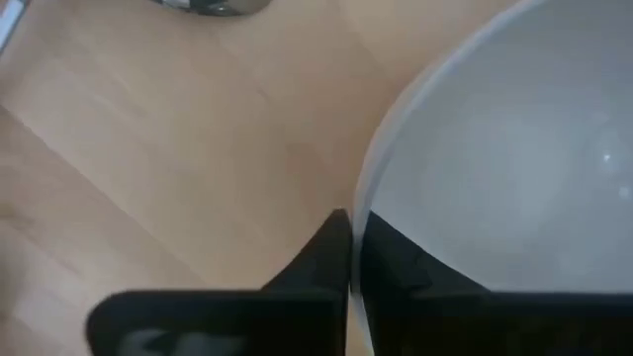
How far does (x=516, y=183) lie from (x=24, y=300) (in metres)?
0.254

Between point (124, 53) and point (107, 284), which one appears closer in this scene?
point (124, 53)

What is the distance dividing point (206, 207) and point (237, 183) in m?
0.021

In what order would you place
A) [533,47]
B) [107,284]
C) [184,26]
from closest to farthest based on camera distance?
[533,47] → [184,26] → [107,284]

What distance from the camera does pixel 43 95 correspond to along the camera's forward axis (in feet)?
0.458

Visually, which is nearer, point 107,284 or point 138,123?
point 138,123

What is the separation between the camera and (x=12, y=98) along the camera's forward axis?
0.456 ft

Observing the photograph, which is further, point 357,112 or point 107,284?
point 107,284

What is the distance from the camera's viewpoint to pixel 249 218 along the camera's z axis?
0.536 ft

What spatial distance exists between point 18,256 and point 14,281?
16 millimetres

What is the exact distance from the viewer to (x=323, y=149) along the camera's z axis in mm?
155

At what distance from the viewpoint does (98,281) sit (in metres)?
0.169

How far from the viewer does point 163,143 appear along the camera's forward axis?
0.149m

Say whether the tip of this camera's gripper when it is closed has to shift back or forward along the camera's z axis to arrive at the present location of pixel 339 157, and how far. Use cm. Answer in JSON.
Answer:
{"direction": "forward", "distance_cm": 4.7}

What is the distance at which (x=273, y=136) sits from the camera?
151 millimetres

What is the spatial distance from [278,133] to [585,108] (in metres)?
0.126

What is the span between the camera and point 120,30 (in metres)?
0.134

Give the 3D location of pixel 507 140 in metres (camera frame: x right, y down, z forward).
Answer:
(0.078, -0.014, 0.128)

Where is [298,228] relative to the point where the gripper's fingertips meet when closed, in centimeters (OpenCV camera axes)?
(-2.0, 0.9, 5.7)

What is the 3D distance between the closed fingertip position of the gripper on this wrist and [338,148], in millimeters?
55

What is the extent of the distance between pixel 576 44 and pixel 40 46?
0.686ft

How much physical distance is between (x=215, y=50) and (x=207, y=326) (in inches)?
5.11

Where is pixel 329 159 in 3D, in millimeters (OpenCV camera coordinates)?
(7, -8, 156)

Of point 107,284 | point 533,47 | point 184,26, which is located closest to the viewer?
point 533,47

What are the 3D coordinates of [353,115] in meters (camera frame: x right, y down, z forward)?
(0.018, -0.028, 0.150)

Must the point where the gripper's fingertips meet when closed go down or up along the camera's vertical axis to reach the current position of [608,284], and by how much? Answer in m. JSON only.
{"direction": "down", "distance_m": 0.029}

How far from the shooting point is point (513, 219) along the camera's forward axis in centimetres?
13.9
